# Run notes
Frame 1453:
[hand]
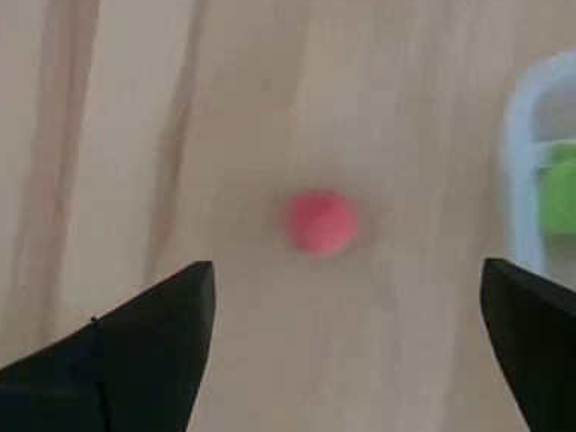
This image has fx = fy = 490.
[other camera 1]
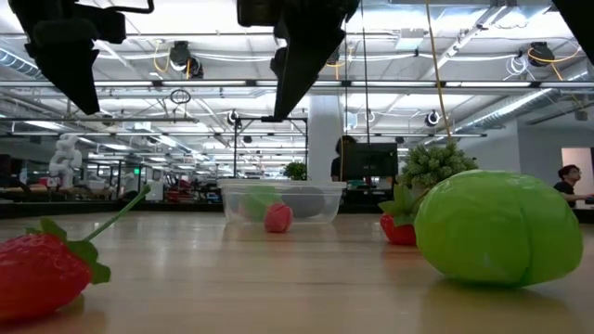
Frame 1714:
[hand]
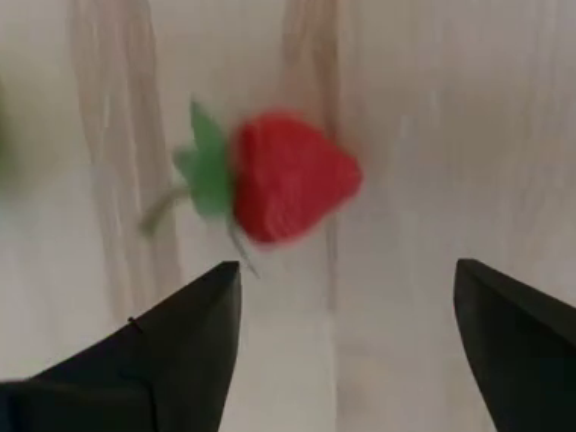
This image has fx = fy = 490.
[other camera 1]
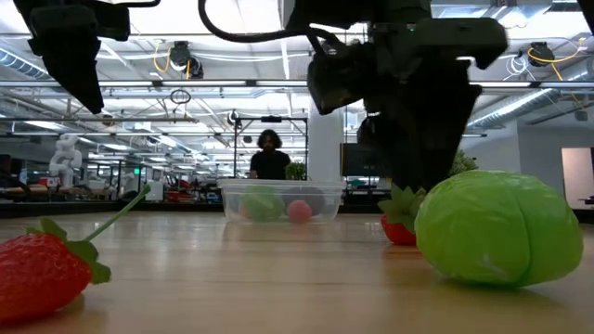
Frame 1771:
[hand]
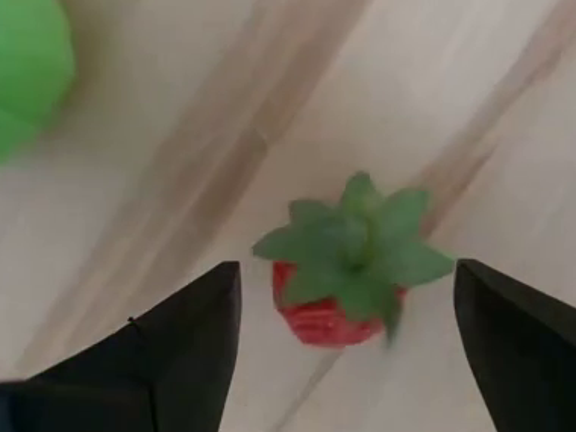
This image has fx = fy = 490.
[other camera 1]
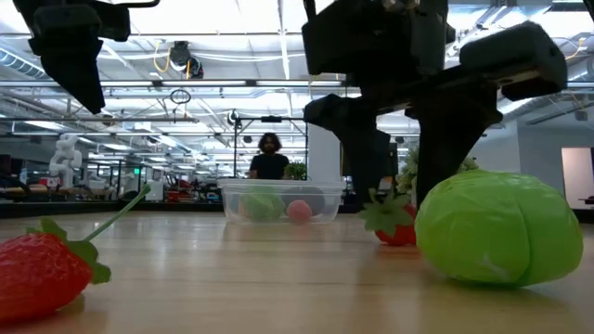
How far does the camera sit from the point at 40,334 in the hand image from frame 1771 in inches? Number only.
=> 5.3
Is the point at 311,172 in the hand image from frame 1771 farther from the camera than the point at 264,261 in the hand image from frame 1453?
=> no
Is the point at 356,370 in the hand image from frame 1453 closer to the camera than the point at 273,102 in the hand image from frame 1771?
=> no
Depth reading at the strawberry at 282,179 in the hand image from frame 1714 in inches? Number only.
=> 4.4
